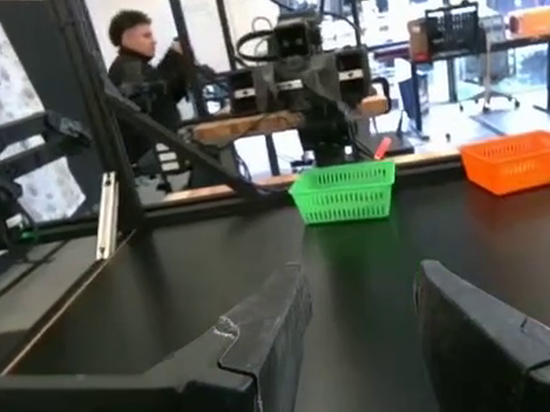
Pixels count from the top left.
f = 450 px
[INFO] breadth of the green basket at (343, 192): 137 millimeters.
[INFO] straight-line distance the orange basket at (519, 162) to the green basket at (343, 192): 258 millimeters.
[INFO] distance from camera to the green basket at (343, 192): 630 millimeters.
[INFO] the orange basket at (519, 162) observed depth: 645 millimeters.
